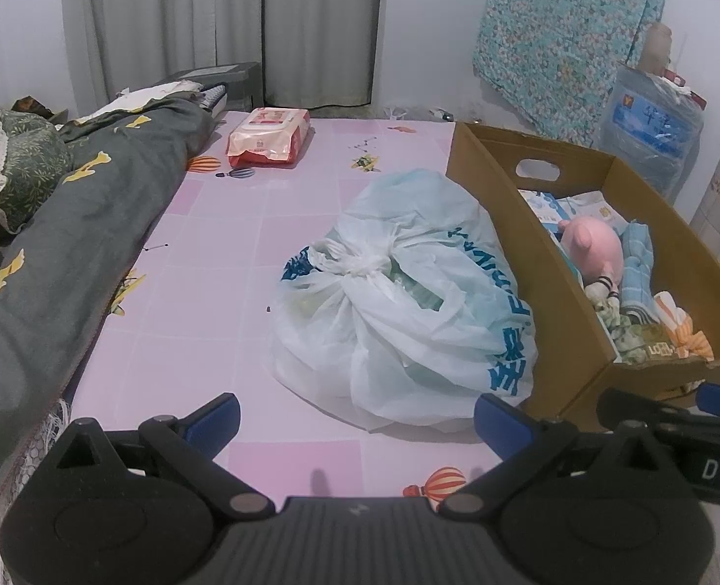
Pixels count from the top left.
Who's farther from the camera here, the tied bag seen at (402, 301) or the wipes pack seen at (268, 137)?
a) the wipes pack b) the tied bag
a)
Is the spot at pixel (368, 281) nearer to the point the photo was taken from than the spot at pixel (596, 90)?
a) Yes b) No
a)
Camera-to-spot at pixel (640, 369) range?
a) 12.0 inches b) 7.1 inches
b)
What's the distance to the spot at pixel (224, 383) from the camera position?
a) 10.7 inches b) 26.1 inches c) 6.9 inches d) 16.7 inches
a)
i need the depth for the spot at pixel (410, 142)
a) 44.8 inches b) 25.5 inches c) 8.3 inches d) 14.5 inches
b)
